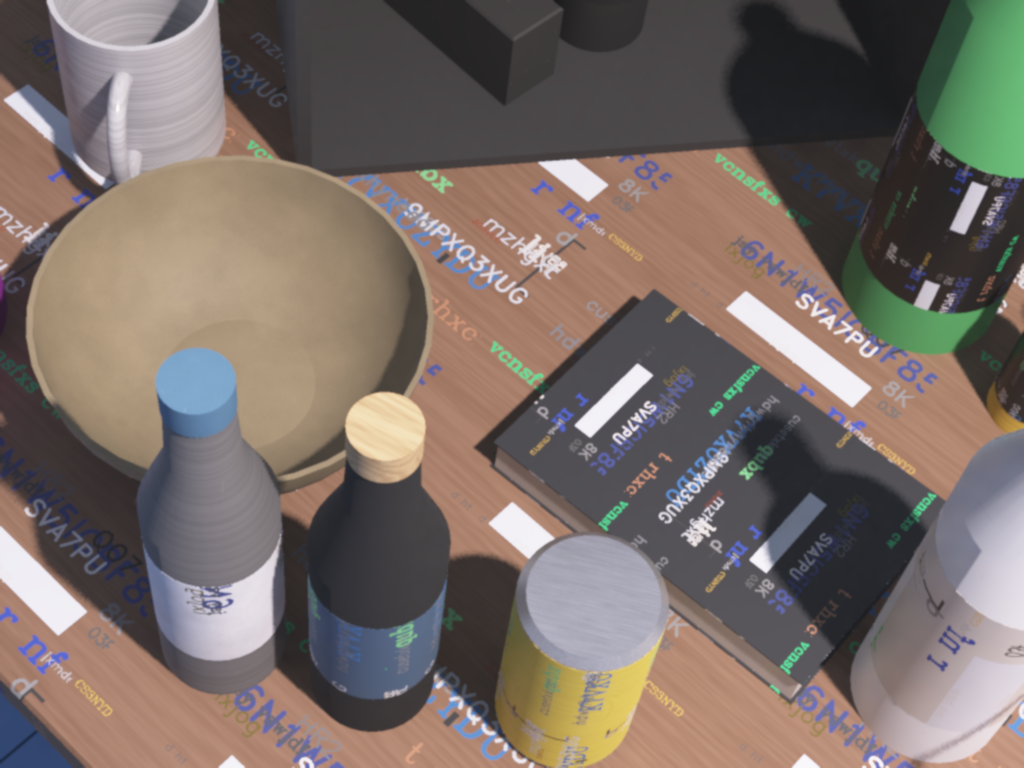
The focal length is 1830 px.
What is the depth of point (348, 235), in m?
0.968
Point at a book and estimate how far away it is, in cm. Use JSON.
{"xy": [722, 490], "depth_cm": 92.6}
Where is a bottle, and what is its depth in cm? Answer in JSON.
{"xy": [377, 573], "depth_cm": 74.0}
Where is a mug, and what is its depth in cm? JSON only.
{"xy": [140, 81], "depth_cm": 95.5}
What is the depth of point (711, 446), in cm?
94.0
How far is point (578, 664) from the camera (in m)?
0.765
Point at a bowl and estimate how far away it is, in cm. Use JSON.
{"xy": [237, 292], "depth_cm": 98.6}
